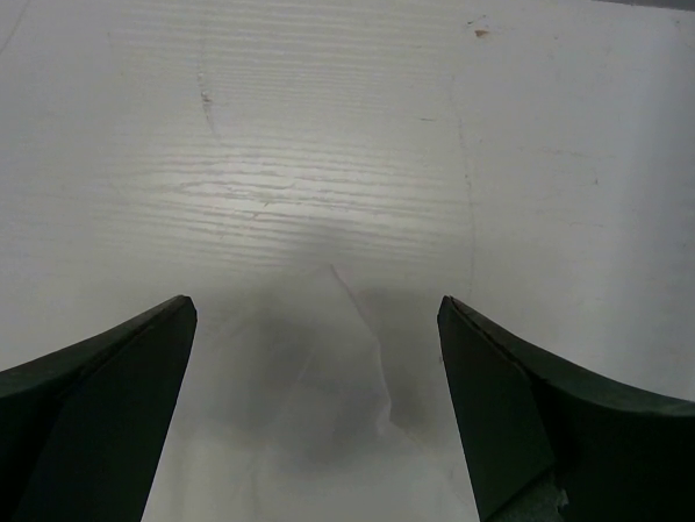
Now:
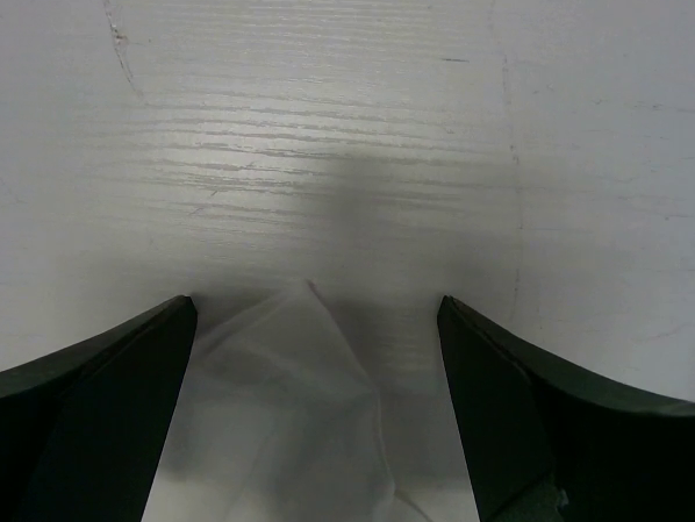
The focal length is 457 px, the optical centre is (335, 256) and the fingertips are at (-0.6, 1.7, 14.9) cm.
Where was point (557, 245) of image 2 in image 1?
[498, 242]
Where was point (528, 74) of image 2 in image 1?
[475, 129]
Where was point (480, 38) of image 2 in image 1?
[443, 106]
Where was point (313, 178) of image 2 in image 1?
[334, 195]
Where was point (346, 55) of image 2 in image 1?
[357, 115]
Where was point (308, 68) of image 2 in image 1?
[332, 122]
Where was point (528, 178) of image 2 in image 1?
[477, 197]
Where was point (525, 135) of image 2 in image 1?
[475, 169]
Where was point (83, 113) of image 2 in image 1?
[177, 150]
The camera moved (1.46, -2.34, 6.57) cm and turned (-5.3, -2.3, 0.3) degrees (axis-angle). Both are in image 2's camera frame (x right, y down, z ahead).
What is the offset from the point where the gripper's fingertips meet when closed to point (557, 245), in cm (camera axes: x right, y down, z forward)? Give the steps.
Match in image 1: (498, 242)
Lens distortion: small
With the camera's turn undone = (498, 242) rotated by (5.3, 2.3, -0.3) degrees = (520, 198)
Parallax in y = 198 - 245 = -47 px
Pixels from centre = 198 - 256 = -58 px
Depth = (focal length · move down - pixels from centre · move ahead) / parallax = (457 · (-2.34) - (-58) · 6.57) / (-47) = (-1069.38 - (-381.06)) / (-47) = -688.32 / (-47) = 14.6 cm
Right of the camera = (x - centre x) · depth / focal length = (557 - 335) · 14.6 / 457 = 7.1 cm
Down from the camera = (y - centre y) · depth / focal length = (245 - 256) · 14.6 / 457 = -0.4 cm
From the fingertips = (right, down, depth) - fingertips = (7.1, -0.4, 14.6) - (-0.6, 1.7, 14.9) = (7.7, -2.1, -0.3) cm
Between the fingers? no
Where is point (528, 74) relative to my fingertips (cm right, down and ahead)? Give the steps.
Match in image 1: (475, 129)
Lens distortion: small
With the camera's turn undone = (475, 129) rotated by (5.3, 2.3, -0.3) degrees = (499, 79)
Parallax in x = 499 - 528 = -29 px
Pixels from centre = 499 - 335 = 164 px
Depth = (focal length · move right - pixels from centre · move ahead) / parallax = (457 · 1.46 - 164 · 6.57) / (-29) = (667.22 - 1077.48) / (-29) = -410.26 / (-29) = 14.1 cm
Right of the camera = (x - centre x) · depth / focal length = (528 - 335) · 14.1 / 457 = 6.0 cm
Down from the camera = (y - centre y) · depth / focal length = (74 - 256) · 14.1 / 457 = -5.6 cm
From the fingertips = (right, down, depth) - fingertips = (6.0, -5.6, 14.1) - (-0.6, 1.7, 14.9) = (6.6, -7.3, -0.8) cm
Between the fingers? no
